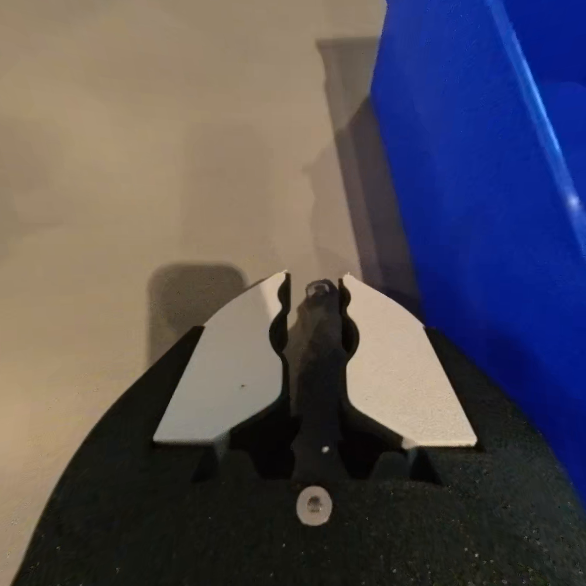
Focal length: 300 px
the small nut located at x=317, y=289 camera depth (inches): 6.5
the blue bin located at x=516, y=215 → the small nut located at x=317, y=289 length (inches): 4.0
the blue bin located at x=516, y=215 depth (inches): 3.1
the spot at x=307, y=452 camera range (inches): 5.7
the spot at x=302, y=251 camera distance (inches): 6.7
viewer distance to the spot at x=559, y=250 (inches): 2.6
